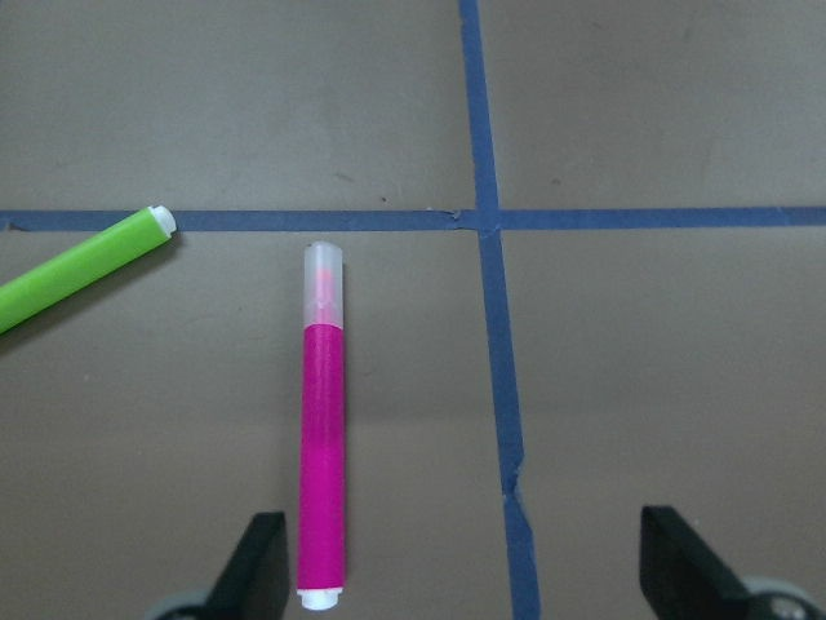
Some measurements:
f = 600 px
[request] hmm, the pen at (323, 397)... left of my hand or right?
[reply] Easy: left.
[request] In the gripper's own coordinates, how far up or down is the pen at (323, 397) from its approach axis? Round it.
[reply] Should be 2 centimeters up.
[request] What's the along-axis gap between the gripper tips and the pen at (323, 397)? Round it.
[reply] Looks like 7 centimeters.
